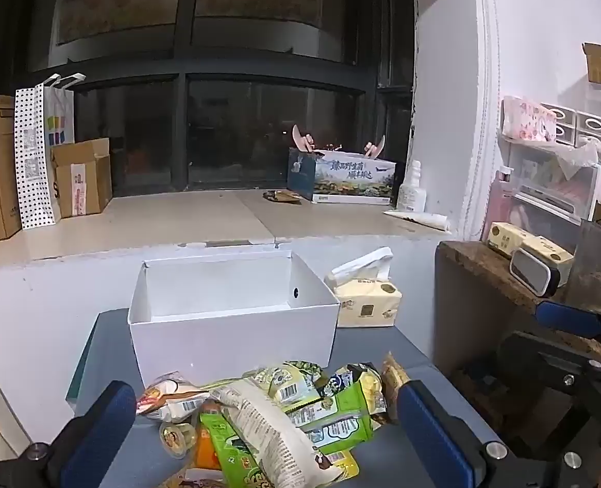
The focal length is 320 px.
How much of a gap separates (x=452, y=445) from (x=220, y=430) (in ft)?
0.98

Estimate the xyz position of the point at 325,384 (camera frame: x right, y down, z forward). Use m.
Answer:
(0.037, 0.187, 0.397)

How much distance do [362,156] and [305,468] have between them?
949 millimetres

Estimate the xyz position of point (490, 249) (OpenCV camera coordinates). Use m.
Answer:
(0.555, -0.003, 0.805)

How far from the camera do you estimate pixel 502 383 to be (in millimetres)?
1095

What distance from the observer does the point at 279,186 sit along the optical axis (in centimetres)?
119.7

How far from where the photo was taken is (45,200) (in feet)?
2.09

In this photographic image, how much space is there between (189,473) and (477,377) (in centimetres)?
126.1

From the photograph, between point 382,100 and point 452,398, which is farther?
point 382,100

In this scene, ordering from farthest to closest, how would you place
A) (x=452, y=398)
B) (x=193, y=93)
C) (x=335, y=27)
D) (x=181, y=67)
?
(x=335, y=27) → (x=193, y=93) → (x=181, y=67) → (x=452, y=398)

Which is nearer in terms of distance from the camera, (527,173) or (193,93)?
(527,173)

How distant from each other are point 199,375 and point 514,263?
72.4cm

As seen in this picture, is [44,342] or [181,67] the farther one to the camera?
[181,67]

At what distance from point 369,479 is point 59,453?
1.160 ft

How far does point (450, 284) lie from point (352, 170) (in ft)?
1.54

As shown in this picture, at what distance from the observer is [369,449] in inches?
12.95

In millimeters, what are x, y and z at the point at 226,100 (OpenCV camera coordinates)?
(-248, -519, 1025)

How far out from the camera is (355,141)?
125.8 centimetres

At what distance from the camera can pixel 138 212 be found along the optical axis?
0.78 m

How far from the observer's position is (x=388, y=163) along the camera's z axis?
1.03m

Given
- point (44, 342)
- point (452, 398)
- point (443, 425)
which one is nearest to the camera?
point (443, 425)

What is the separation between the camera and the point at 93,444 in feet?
0.20

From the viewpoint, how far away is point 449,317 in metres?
0.96
